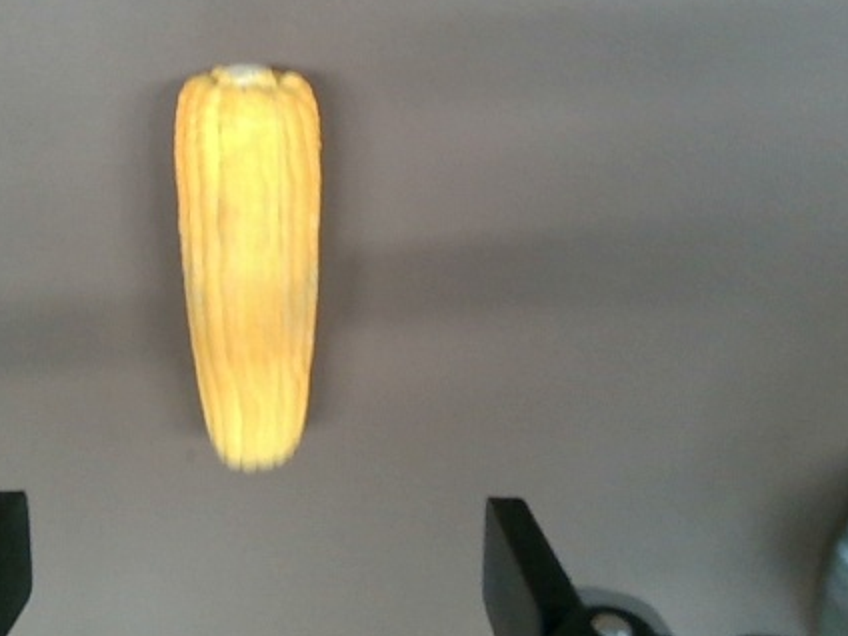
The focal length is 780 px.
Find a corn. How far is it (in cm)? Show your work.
Pixel: (251, 179)
Edge pixels: (185, 270), (317, 265)
Apparent size = sqrt((317 - 185)**2 + (270 - 265)**2) = 132 px
True size ~ 4.7 cm
Distance = focal length * true size / apparent size = 780 * 4.7 / 132 = 27.8 cm
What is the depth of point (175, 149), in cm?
29.5
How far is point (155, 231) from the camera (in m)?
0.306
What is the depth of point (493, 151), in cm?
30.2
